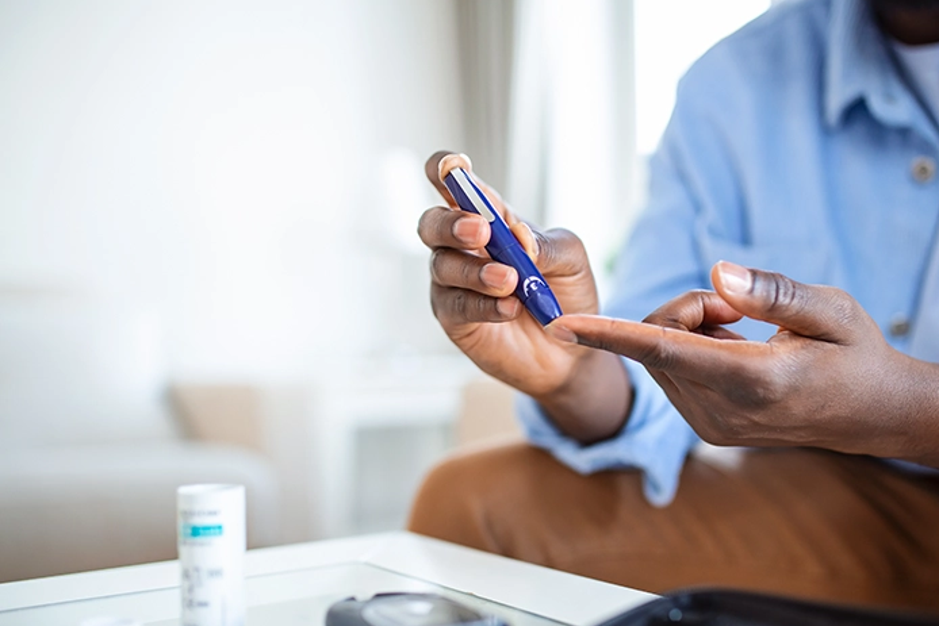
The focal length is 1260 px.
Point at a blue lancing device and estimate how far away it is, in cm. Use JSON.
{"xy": [506, 248], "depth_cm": 59.3}
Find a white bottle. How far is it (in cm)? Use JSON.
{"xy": [211, 564], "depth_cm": 51.4}
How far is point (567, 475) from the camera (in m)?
0.812
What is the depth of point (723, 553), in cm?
79.6
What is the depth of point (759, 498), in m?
0.807
